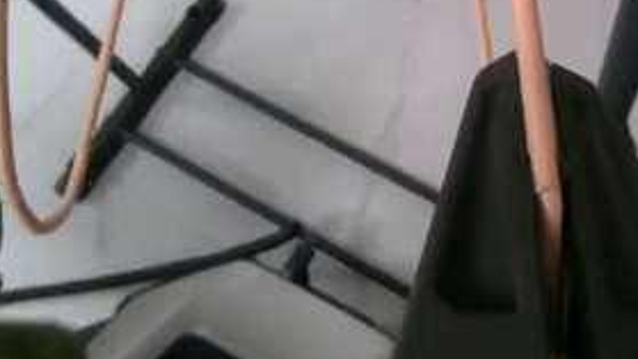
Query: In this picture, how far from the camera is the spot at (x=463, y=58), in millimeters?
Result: 1187 mm.
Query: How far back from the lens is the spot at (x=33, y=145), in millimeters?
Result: 1320 mm.
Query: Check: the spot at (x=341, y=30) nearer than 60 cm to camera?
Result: Nope.
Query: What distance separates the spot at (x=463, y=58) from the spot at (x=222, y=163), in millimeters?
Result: 418 mm.
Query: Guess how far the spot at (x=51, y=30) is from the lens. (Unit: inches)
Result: 54.3 in.
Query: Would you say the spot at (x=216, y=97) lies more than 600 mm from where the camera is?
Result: Yep.
